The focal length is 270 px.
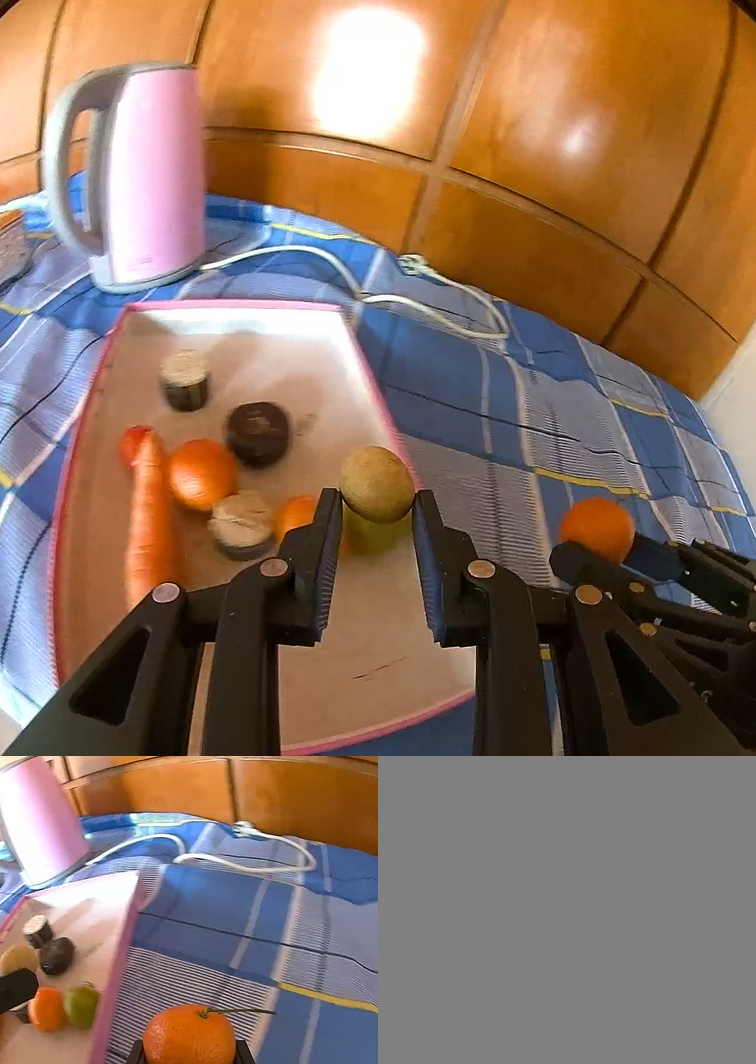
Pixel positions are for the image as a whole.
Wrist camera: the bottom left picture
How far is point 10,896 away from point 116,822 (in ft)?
0.880

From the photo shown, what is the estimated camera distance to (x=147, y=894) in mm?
345

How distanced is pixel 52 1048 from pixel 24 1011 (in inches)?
1.72

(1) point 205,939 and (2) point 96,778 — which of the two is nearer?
(1) point 205,939

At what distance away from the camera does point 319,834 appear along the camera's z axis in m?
0.423

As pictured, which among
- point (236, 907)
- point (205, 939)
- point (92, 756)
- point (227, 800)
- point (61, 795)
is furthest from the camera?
point (92, 756)

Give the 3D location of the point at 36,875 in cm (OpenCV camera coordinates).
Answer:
(-26.7, -7.5, 42.1)

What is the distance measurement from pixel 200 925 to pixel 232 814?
0.287 m

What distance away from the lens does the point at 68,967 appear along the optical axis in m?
0.251

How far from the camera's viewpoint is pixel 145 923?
294mm

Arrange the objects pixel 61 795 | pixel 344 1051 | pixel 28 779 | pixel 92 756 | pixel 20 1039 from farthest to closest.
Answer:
pixel 92 756 > pixel 61 795 > pixel 28 779 > pixel 20 1039 > pixel 344 1051

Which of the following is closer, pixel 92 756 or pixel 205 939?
pixel 205 939

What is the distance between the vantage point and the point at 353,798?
0.357 meters

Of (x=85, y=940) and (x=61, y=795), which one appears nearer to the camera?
(x=85, y=940)

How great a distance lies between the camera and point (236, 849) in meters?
0.409

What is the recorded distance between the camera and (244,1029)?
17.8cm

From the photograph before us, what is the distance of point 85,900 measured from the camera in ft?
1.156

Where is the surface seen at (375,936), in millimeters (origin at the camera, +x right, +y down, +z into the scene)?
(194, 16, 231)

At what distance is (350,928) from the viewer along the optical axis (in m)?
0.248

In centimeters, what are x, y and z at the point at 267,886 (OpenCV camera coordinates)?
(9.1, -3.0, 30.9)

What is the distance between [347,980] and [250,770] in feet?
1.224

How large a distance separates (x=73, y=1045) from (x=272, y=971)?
7.03 inches

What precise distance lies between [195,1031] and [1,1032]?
0.719 feet
